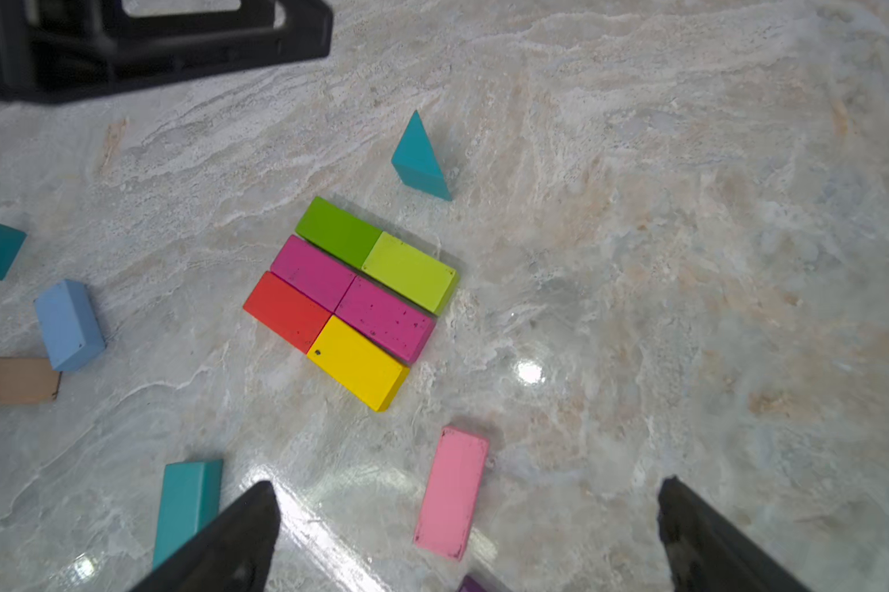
To aim at the teal flat block @ <187, 508>, where should the TCP go, across and up or down (cm)? Just the number. Count right and down as positive.

[-17.7, 13.6]

by how far is the teal wedge above or below the gripper axis in the wrist cam image
[cm] Just the number. Count down as positive.

-3.5

fingertips—the light blue block @ <69, 323> distance (cm)? Just the number.

35.4

How far is the tan block @ <16, 379> from where the fingertips are (cm)? Just the number.

37.3

By how much should the gripper move forward to bring its tips level with the pink block @ <451, 494> (cm)? Just the number.

8.5

What is the projected distance from the fingertips to the building blocks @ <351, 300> along the approach direction (cm)? Just the number.

16.5

how far ahead of the gripper tips is the teal wedge along its axis
[cm] Just the number.

20.9

If I wanted my jaws lined up with the pink block @ <451, 494>, how far would I slide sideways (cm)? Just the number. Positive means right.

-1.4

